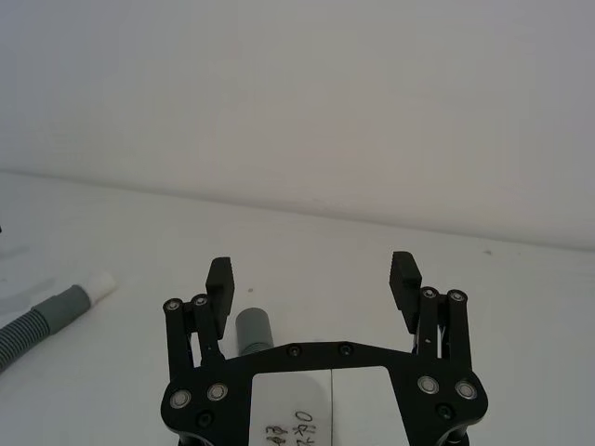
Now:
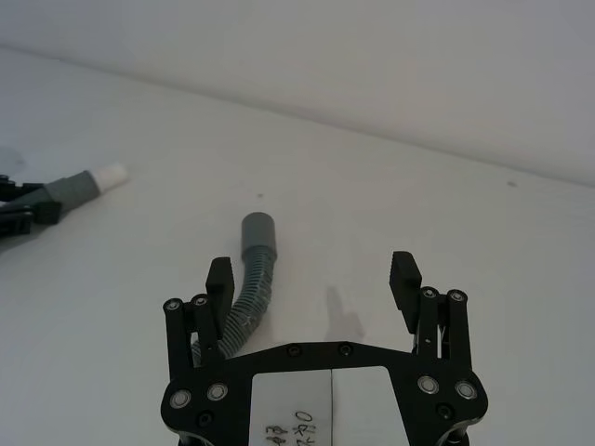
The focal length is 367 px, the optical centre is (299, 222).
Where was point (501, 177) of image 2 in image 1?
[474, 248]
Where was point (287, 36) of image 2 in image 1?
[262, 142]
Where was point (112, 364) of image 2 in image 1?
out of view
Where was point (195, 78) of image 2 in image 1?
[178, 184]
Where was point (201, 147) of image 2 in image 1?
[188, 248]
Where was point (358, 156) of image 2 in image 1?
[339, 242]
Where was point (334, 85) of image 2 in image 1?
[308, 179]
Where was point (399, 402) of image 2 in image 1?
on the gripper
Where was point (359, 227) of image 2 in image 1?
[351, 311]
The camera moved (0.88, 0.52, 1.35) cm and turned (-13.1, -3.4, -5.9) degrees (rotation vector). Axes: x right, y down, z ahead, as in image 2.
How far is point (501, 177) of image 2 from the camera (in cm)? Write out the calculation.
Match in image 1: (474, 248)
Lens distortion: small
Corrected for the turn = (474, 248) rotated by (13.1, 3.4, 5.9) degrees = (503, 183)
Disparity in y = 183 - 177 = 6 px, too small to triangulate
Depth by eye ≈ 38.4 cm
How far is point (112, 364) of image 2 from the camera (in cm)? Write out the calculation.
Match in image 1: out of view, so can't triangulate
Depth by eye ≈ 22.7 cm
